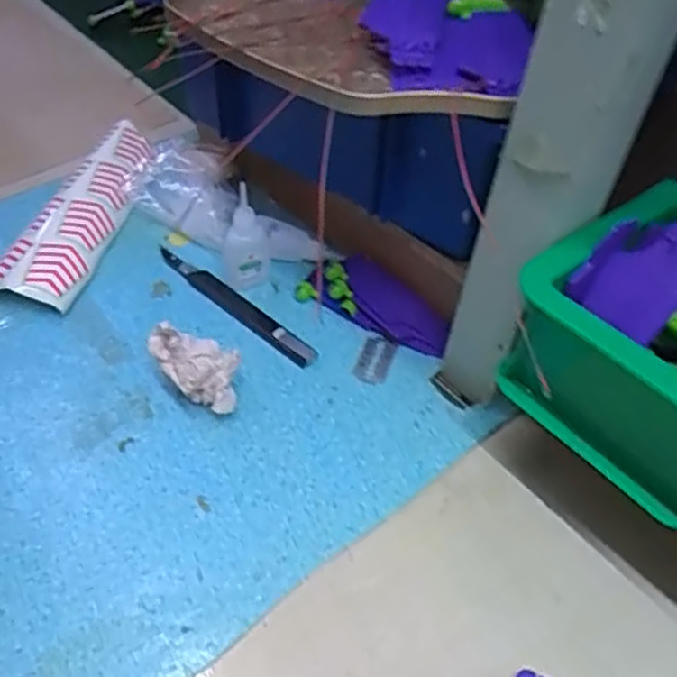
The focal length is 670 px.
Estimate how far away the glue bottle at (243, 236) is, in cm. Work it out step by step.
Edge pixels: (240, 181), (255, 285)
Physical span across the view ≈ 7.8 cm
Apparent span = √((255 - 240)² + (285 - 181)²) = 105 px
Depth = focal length · physical span / apparent span = 670 · 7.8 / 105 = 49.8 cm
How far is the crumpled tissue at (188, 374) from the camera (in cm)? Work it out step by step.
Edge pixels: (147, 345), (234, 388)
Physical span across the view ≈ 6.3 cm
Apparent span = √((234 - 147)² + (388 - 345)²) = 97 px
Depth = focal length · physical span / apparent span = 670 · 6.3 / 97 = 43.5 cm
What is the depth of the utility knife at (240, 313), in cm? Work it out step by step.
Edge pixels: (160, 249), (313, 362)
Physical span across the view ≈ 14.4 cm
Apparent span = √((313 - 160)² + (362 - 249)²) = 190 px
Depth = focal length · physical span / apparent span = 670 · 14.4 / 190 = 50.8 cm
